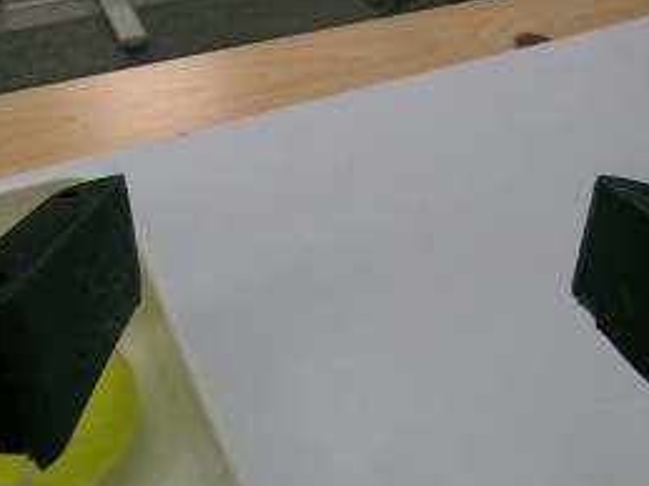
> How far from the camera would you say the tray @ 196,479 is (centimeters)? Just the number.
22.1
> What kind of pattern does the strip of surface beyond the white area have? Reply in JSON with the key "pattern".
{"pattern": "wood grain"}
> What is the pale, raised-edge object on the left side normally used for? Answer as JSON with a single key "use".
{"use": "holding or carrying things"}
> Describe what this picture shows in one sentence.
Two dark gripper fingers are held over a white surface with a wood-look edge, with a pale tray holding a yellow-green rounded object at the left.
